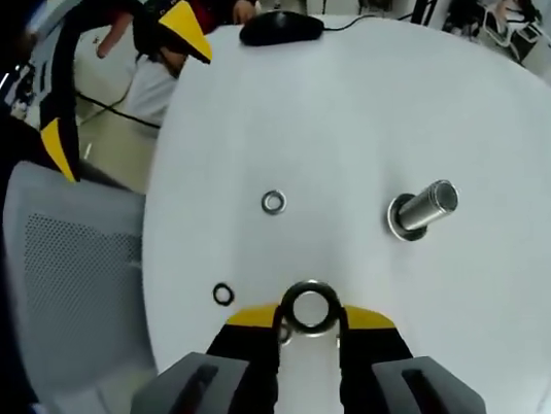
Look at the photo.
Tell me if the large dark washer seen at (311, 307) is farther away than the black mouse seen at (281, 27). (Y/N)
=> N.
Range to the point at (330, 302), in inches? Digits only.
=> 4.8
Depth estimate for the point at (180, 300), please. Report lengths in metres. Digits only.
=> 0.167
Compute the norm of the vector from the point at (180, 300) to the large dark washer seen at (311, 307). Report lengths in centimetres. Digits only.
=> 11.3
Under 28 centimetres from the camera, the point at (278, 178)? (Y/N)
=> Y.
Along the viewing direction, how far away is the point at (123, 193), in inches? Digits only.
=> 7.4
